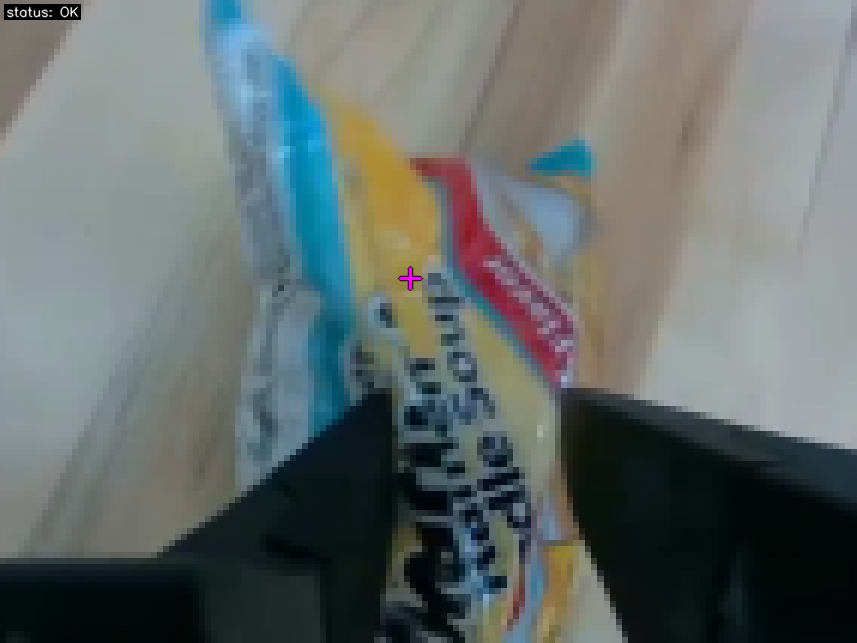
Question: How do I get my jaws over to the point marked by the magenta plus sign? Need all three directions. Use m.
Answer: Left 0.011m, up 0.023m and forward 0.003m

